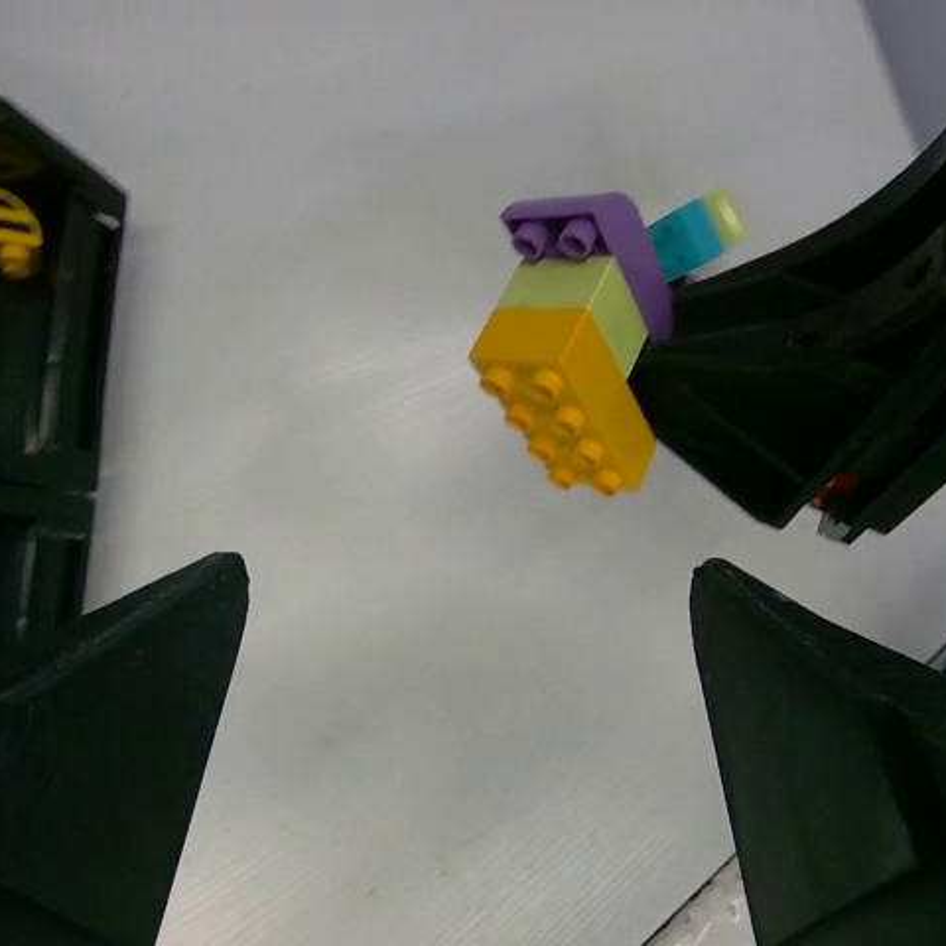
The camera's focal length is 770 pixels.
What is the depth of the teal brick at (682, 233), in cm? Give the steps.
Actual size ≈ 3.0 cm
Edge pixels: (672, 213), (698, 266)
Apparent size = sqrt((698 - 672)^2 + (266 - 213)^2) = 59 px
Distance = focal length * actual size / apparent size = 770 * 3.0 / 59 = 39.2 cm
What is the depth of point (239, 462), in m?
0.340
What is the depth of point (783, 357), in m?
0.198
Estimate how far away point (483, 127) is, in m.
0.412
